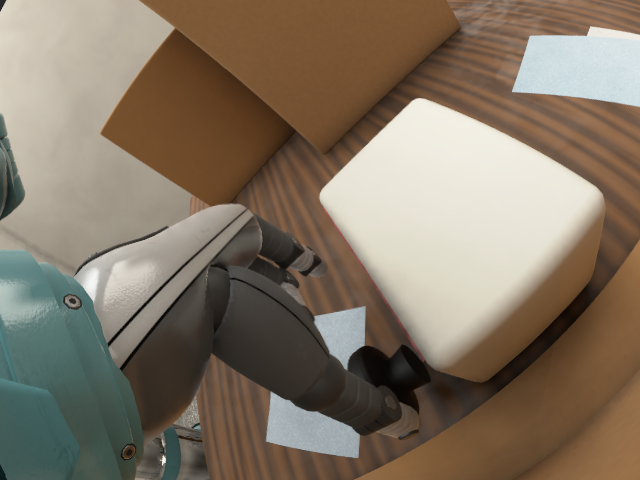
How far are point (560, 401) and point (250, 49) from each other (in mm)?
392

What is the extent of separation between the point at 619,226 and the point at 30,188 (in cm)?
233.9

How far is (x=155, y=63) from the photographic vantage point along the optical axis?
0.347m

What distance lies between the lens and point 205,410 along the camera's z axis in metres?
0.312

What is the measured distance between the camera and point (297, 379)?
0.087 metres

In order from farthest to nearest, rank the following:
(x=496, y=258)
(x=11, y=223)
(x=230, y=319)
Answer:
1. (x=11, y=223)
2. (x=496, y=258)
3. (x=230, y=319)

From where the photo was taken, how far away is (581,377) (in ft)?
0.365

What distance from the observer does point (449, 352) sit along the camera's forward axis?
100mm

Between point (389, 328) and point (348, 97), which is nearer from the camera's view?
point (389, 328)

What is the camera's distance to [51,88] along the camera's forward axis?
1.072 meters

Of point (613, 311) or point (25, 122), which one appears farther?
point (25, 122)

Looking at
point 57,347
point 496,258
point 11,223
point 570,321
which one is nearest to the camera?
point 57,347

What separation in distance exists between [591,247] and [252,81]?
0.333 meters

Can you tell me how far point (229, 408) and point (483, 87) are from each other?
1.418ft

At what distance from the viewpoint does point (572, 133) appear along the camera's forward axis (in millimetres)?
176

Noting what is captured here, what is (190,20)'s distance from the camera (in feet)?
0.787

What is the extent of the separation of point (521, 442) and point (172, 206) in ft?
6.490

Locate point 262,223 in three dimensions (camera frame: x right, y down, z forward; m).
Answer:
(-0.028, -0.008, 0.146)

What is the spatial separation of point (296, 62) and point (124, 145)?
29.7 cm

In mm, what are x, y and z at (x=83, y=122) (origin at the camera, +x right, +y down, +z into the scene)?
(-1310, -651, 1267)

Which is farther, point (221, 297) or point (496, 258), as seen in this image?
point (496, 258)

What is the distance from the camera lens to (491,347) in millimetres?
107

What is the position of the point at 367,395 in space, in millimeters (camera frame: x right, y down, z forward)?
(17, 57, 103)
